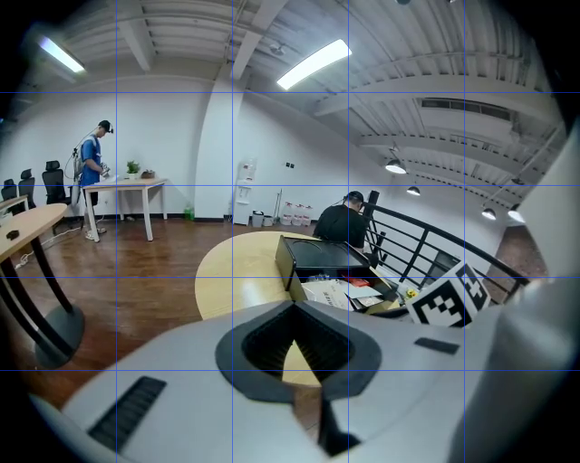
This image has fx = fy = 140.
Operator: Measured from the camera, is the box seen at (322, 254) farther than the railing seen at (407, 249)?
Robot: No
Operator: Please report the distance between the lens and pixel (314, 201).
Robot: Maybe 11.5 feet.
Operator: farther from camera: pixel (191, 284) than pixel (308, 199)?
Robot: No
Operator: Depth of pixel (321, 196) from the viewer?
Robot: Pixel (321, 196) sits about 11.6 feet away.
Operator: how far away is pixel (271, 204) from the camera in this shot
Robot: 9.7 feet or so.
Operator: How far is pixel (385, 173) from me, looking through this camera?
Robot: The camera is 15.0 feet from pixel (385, 173).
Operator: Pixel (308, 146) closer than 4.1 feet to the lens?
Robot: No
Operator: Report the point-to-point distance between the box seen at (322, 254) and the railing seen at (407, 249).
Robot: Close to 6.0 feet.
